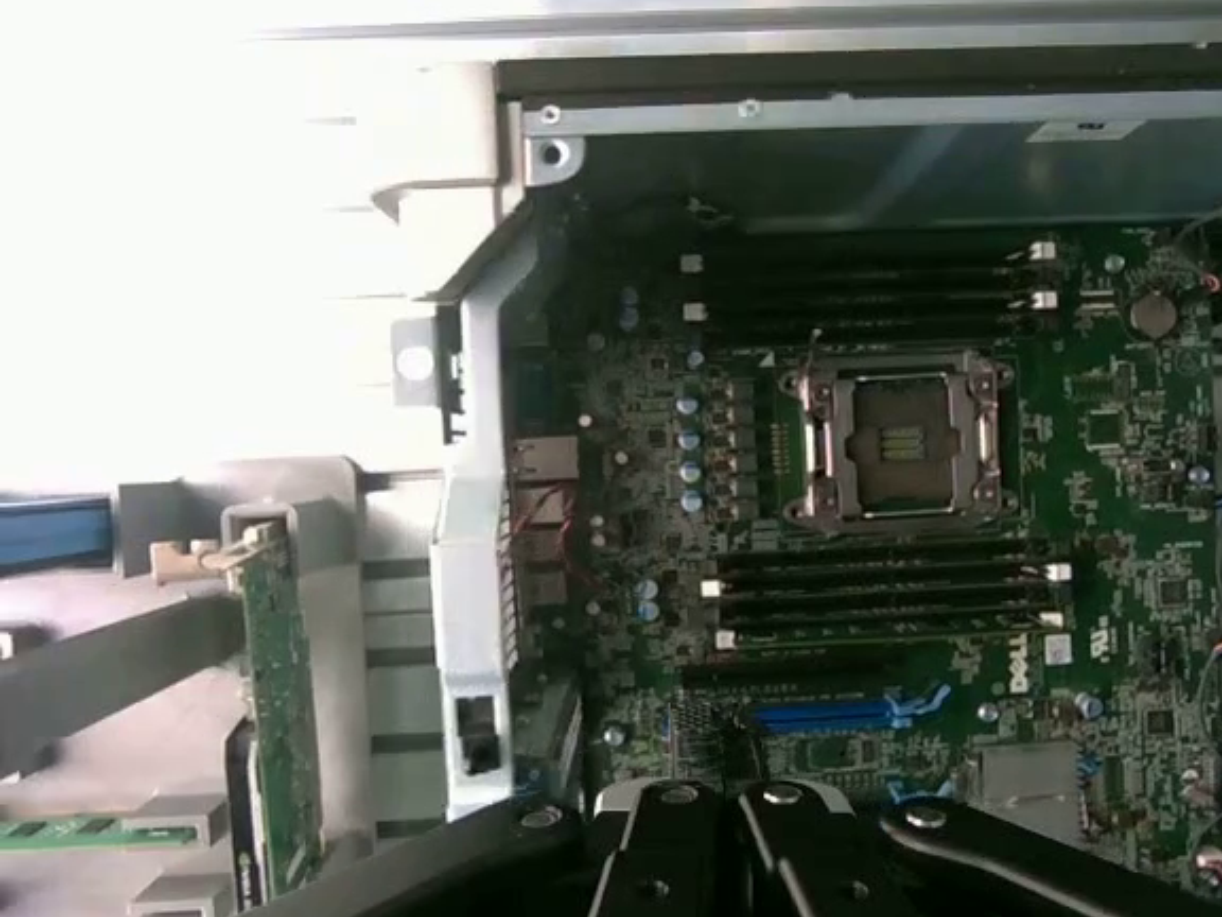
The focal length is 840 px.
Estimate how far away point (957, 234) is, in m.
0.357
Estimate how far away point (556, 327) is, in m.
0.355
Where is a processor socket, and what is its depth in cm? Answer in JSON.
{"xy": [902, 427], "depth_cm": 36.0}
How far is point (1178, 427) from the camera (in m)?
0.367
